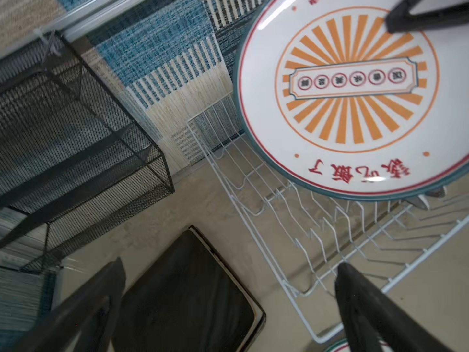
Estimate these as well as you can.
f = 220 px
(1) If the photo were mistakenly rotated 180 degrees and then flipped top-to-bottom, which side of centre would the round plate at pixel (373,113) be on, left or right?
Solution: Left.
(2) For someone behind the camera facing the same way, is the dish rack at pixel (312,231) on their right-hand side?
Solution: Yes.
